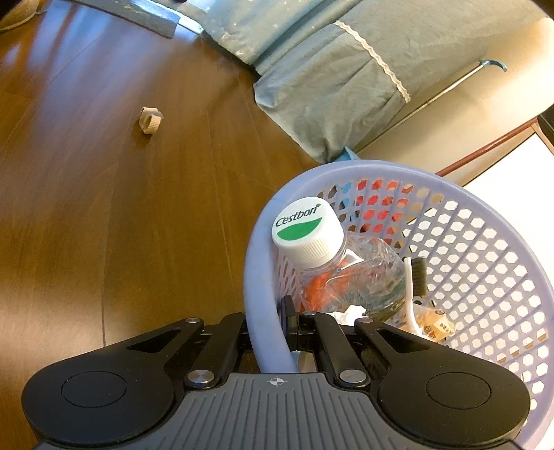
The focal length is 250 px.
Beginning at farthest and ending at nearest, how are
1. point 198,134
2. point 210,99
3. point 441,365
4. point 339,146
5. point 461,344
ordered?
point 339,146, point 210,99, point 198,134, point 461,344, point 441,365

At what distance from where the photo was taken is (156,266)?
234 millimetres

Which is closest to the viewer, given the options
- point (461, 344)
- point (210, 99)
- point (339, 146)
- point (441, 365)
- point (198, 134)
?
point (441, 365)

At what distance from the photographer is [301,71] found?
0.632 meters

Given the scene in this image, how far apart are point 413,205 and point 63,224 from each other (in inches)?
12.36

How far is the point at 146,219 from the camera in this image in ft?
0.820

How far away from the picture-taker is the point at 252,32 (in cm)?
68.1

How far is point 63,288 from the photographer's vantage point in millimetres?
155

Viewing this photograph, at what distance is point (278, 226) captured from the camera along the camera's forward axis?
4.73 inches

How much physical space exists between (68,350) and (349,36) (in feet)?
2.875

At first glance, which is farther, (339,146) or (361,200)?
(339,146)

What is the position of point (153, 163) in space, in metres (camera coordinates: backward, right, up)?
(-0.294, -0.153, 0.102)

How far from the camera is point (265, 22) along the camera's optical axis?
25.88 inches

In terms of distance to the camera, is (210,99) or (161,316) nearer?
(161,316)

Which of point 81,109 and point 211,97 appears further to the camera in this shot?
point 211,97

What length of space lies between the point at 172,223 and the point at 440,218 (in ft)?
0.899

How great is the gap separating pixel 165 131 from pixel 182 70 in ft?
0.920

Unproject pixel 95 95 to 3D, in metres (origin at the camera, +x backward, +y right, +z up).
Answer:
(-0.261, -0.255, 0.213)

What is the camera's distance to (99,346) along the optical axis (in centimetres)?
15.7

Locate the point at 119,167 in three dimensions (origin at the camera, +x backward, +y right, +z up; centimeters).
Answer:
(-25.0, -17.6, 8.7)

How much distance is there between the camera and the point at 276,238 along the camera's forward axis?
0.117m

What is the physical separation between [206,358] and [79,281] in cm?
17.3

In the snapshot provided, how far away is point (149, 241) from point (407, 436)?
0.851 feet
